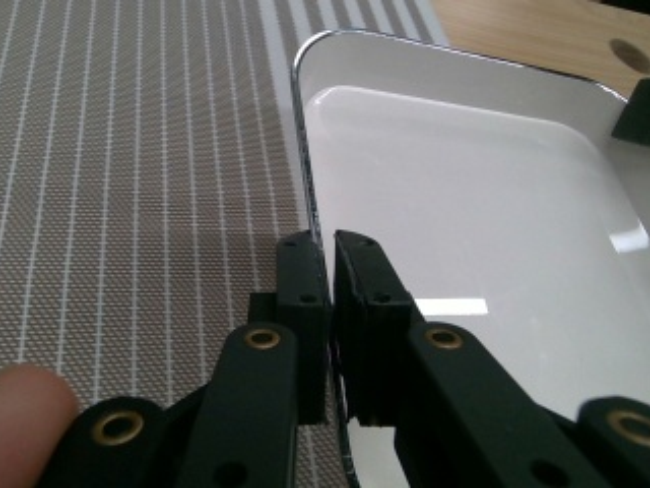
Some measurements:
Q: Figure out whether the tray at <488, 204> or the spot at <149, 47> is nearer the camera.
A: It looks like the tray at <488, 204> is nearer.
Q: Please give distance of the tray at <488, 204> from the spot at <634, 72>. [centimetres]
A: Roughly 37.7 centimetres in a straight line.
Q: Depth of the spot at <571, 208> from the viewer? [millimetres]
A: 185 millimetres from the camera.
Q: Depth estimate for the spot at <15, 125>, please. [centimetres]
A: 18.7 centimetres from the camera.
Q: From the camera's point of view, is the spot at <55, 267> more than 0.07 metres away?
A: Yes
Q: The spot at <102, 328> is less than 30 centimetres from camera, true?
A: Yes
